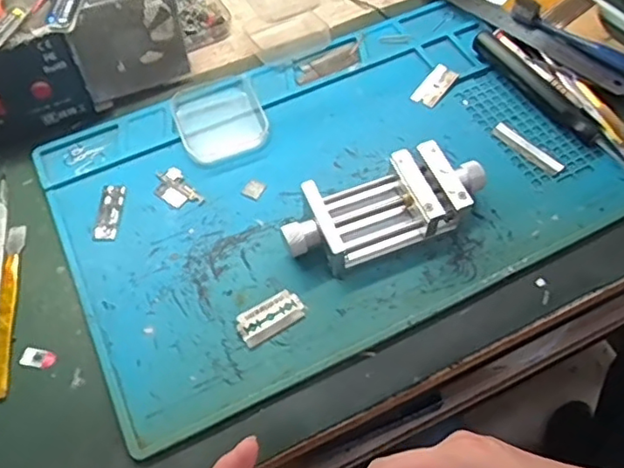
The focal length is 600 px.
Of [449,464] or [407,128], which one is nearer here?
[449,464]

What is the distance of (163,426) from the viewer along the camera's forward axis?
0.34m

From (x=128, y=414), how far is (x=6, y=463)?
6.8cm

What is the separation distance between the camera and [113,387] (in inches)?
13.92

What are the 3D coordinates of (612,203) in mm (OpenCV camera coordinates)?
(202, -20, 402)

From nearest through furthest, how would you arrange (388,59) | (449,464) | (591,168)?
(449,464)
(591,168)
(388,59)

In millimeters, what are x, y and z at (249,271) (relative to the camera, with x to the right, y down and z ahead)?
(-41, 25, 390)

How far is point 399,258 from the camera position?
390mm

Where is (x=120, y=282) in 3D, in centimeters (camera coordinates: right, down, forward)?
(-12.3, 3.1, 38.8)

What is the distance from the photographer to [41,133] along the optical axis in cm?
45.2

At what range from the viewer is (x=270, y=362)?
1.172ft

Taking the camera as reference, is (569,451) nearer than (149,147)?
No

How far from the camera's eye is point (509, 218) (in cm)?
40.0

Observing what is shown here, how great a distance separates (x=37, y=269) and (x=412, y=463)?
26.6cm

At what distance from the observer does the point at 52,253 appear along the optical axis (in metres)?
0.40

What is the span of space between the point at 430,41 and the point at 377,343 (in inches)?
10.21

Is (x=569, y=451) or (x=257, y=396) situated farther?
(x=569, y=451)

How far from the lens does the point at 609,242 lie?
392mm

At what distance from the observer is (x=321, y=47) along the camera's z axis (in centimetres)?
48.6

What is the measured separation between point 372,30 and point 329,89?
2.79 inches

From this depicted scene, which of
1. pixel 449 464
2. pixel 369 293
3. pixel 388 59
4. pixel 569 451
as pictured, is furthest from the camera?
pixel 569 451

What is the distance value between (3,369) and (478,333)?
284mm

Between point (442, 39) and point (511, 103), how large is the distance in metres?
0.08
